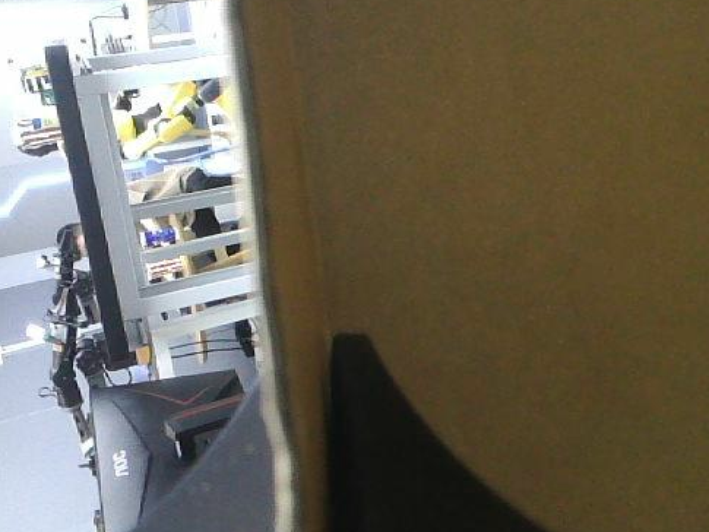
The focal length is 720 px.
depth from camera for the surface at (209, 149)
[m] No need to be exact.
I'd estimate 3.90 meters.
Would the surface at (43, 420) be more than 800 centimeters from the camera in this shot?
no
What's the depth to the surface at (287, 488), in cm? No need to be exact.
Roughly 8 centimeters.
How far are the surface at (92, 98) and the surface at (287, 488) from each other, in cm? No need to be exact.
Roughly 171 centimeters.
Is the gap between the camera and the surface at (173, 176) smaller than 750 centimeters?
yes
